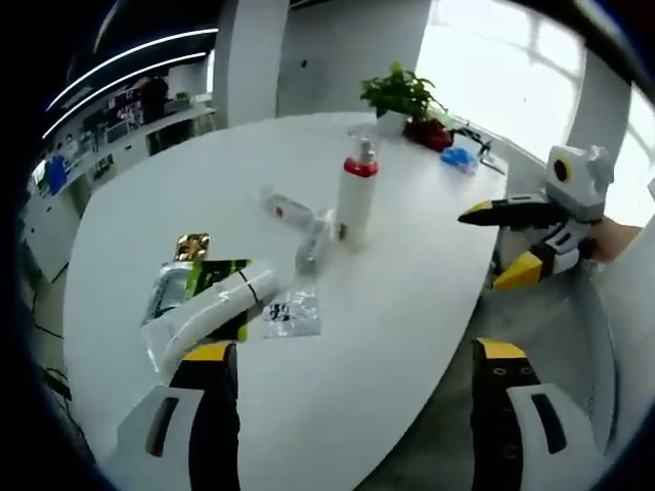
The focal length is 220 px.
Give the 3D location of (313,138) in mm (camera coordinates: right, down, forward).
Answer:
(-130, -421, 719)

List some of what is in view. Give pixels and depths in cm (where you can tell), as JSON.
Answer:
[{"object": "potted plant", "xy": [400, 97], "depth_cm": 72.1}, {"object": "white tube", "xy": [210, 312], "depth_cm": 18.9}, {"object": "clear sachet", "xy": [290, 310]}, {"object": "small clear bottle", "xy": [312, 246]}, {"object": "gold-coloured sachet", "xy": [191, 246], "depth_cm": 28.0}]

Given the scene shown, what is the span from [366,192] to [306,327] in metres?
0.175

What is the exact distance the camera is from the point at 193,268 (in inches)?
9.88

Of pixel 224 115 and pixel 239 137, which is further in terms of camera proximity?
pixel 224 115

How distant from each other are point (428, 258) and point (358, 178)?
17.6cm

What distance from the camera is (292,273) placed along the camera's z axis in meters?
0.278

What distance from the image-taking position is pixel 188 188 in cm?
39.8

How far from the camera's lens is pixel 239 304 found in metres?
0.211

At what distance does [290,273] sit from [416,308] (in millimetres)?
170

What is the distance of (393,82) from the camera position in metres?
0.739

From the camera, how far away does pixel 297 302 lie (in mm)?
248

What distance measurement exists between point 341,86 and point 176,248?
2848 mm

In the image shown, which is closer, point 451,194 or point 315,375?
point 315,375

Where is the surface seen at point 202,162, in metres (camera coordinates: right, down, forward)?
(-0.451, -0.277, 0.512)

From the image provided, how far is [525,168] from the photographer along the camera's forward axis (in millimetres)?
1455

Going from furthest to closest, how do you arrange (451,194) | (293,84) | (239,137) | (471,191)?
(293,84) → (239,137) → (471,191) → (451,194)

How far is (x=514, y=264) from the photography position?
0.142 meters
